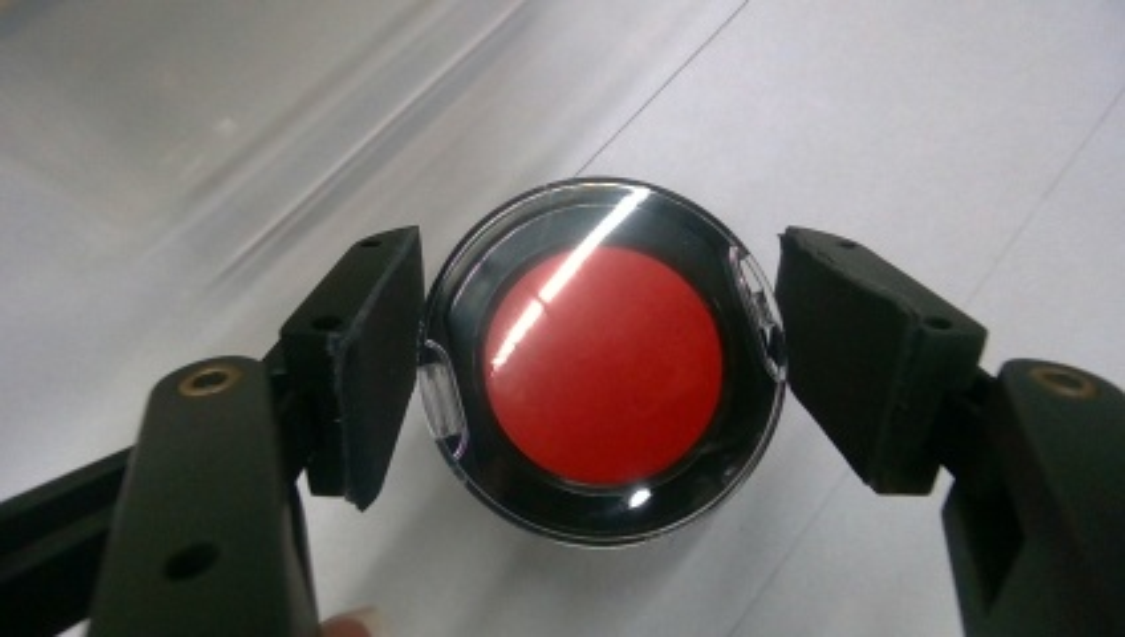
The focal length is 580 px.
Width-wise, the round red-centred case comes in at 0.056 metres.
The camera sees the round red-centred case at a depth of 0.089 metres.
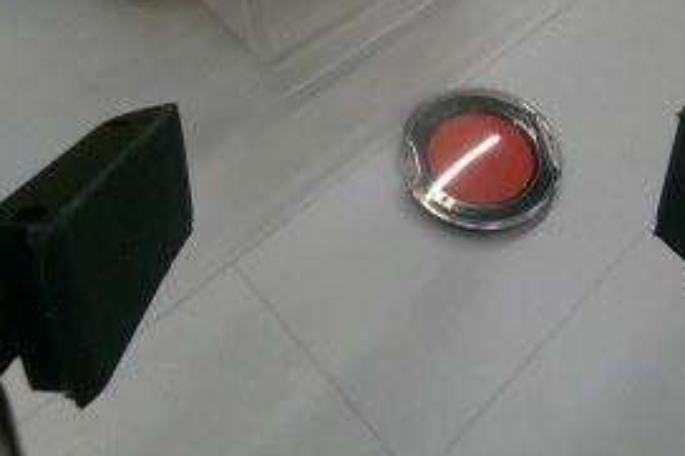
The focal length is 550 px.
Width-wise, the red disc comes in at 0.041 metres.
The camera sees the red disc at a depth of 0.211 metres.
